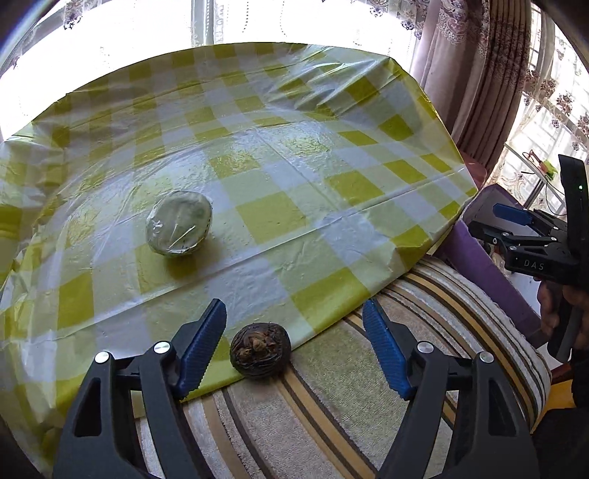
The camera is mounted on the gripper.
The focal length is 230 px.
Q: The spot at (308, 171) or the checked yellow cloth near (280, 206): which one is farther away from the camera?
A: spot at (308, 171)
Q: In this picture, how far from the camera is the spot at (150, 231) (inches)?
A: 6.2
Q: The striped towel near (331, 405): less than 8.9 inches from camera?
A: yes
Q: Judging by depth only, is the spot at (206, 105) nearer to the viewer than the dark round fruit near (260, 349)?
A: no
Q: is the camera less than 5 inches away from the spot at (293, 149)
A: no
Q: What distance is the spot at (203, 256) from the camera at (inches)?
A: 7.3
